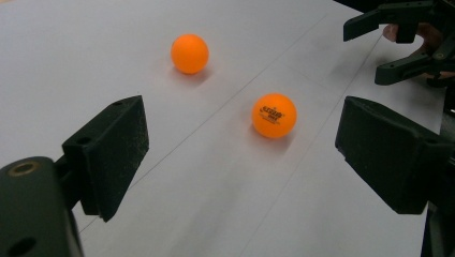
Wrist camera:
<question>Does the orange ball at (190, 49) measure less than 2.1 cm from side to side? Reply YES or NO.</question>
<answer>NO.</answer>
